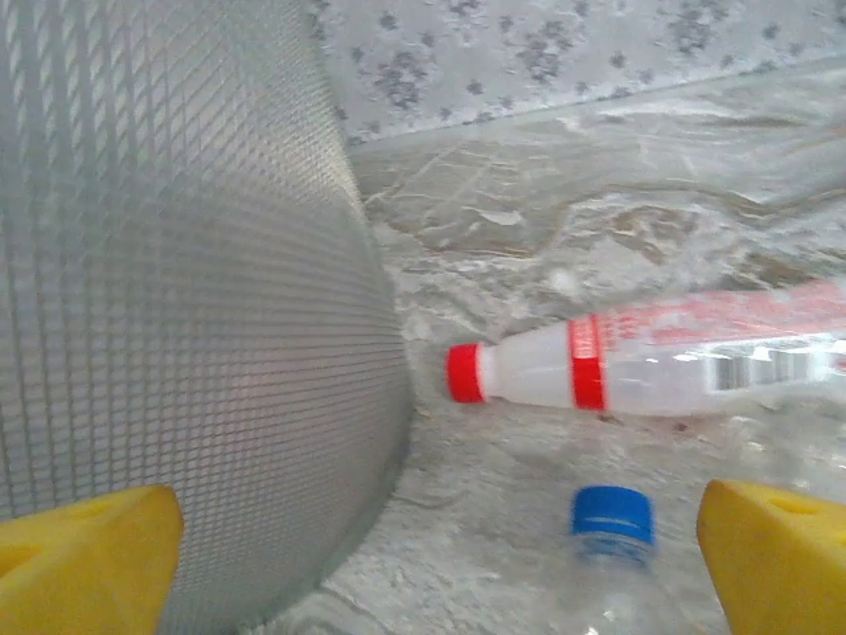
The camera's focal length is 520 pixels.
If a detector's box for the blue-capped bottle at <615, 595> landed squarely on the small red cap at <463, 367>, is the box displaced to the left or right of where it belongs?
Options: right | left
left
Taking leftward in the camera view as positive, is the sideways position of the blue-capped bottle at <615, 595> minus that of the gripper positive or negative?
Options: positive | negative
negative
